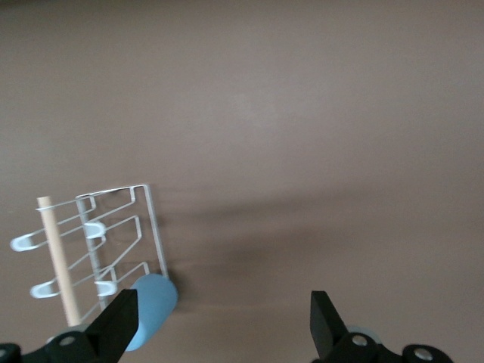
Tool frame: the light-blue cup near [151, 310]'s up/down offset from the tool axis? Roughly is fine.
Answer:
150 mm down
How much approach distance remains between the fingertips and the light-blue cup near [151, 310]? Roughly is fine.
Answer:
261 mm
Lateral offset direction of the wooden dowel near [60, 256] relative to the TCP: left or right?
Answer:
Left
